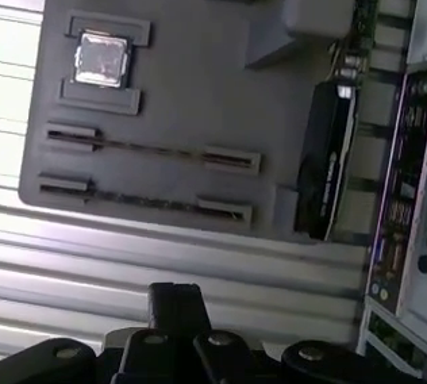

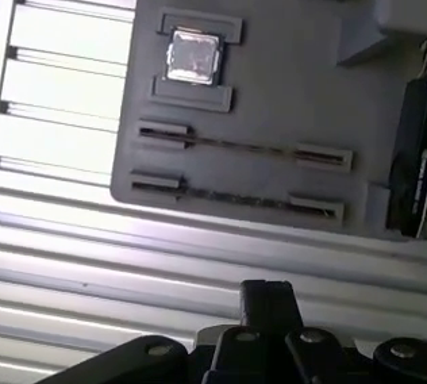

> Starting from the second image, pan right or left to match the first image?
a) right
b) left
a)
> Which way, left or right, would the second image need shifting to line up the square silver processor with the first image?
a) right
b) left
b)
